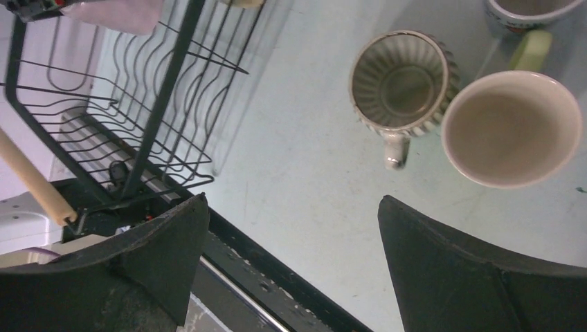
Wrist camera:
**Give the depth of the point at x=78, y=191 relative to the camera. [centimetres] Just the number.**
41.6

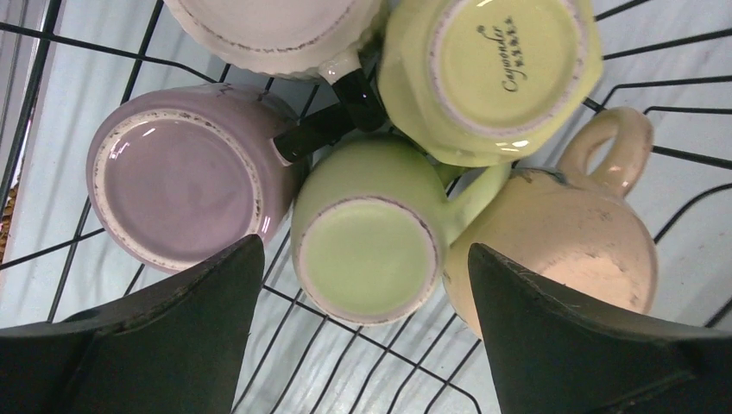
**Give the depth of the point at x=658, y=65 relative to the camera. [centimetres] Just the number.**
23.5

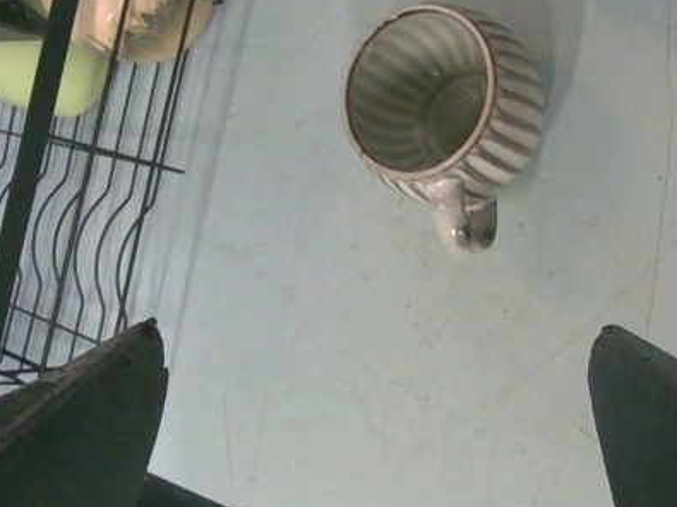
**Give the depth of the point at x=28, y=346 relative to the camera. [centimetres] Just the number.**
61.6

